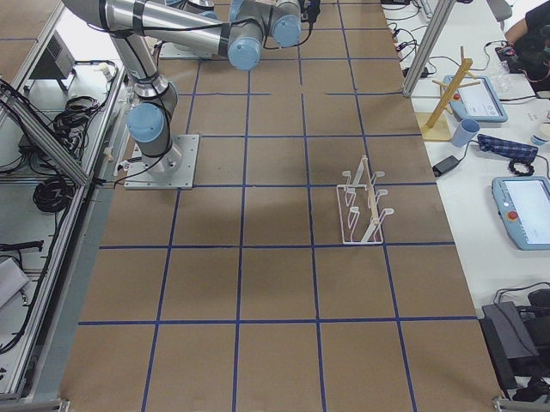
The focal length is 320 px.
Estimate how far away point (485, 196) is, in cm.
124.0
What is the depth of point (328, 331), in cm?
92.9
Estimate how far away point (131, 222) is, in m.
1.111
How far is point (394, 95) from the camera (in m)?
1.404
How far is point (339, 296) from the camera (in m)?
0.978
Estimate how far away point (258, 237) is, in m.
1.080
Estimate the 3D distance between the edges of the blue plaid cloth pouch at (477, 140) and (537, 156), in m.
0.244
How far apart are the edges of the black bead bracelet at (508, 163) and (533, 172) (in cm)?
9.7
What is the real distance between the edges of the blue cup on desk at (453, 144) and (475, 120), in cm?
12.2
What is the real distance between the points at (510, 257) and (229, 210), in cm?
100.9
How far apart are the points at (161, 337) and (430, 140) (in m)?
1.289
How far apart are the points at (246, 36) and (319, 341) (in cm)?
83.8
